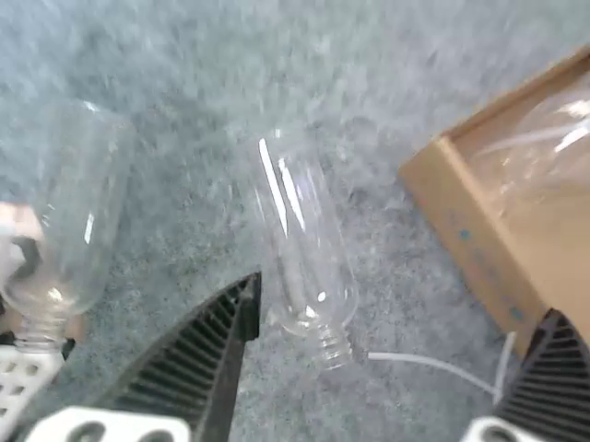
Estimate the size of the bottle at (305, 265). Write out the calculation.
Physical size ≈ 13.9 cm
Edge pixels: (277, 129), (327, 368)
Size in the image = √((327 − 277)² + (368 − 129)²) = 244 px
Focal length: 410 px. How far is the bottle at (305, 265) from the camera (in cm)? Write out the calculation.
Depth = focal length × physical size / size in the image = 410 × 13.9 / 244 = 23.4 cm
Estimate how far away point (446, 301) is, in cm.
23.6
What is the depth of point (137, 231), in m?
0.222
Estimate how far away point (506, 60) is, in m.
0.284
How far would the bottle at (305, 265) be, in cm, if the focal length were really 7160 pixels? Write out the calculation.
Depth = focal length × physical size / size in the image = 7160 × 13.9 / 244 = 407.9 cm
